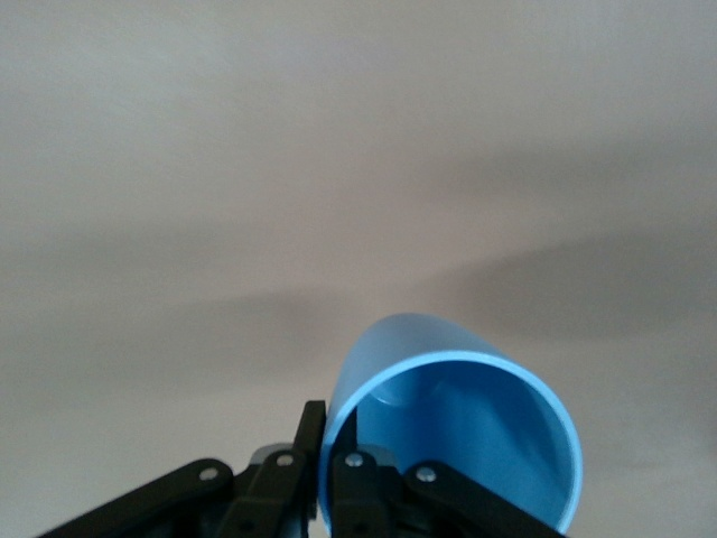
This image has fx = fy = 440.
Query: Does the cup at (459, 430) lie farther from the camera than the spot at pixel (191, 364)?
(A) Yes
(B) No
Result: (B)
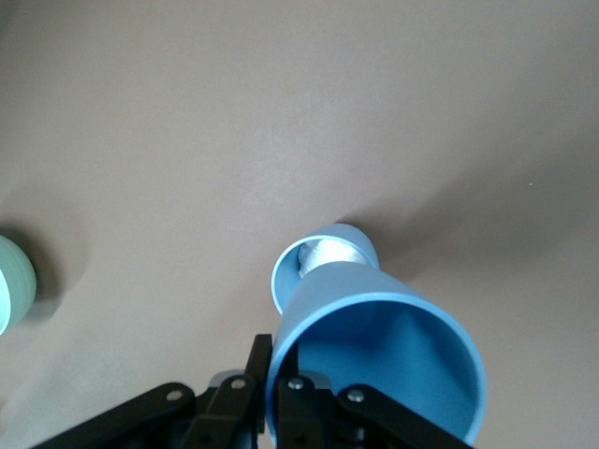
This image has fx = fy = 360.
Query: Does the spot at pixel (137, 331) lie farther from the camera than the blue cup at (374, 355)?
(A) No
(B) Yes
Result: (B)
